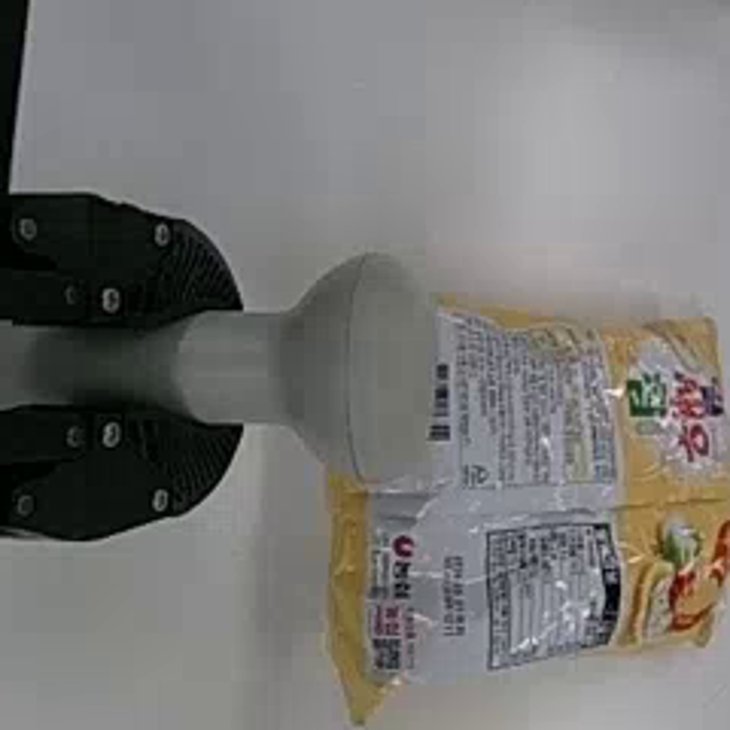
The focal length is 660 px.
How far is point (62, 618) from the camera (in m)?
0.251
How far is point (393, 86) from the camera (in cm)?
35.6
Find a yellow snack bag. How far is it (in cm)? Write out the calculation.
Location: (542, 552)
Opposite edges: (533, 317), (533, 661)
Span in pixels = 661 - 317 = 344 px
Actual span: about 14.7 cm
Distance = focal length * actual span / span in pixels = 660 * 14.7 / 344 = 28.2 cm
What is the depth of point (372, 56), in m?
0.353
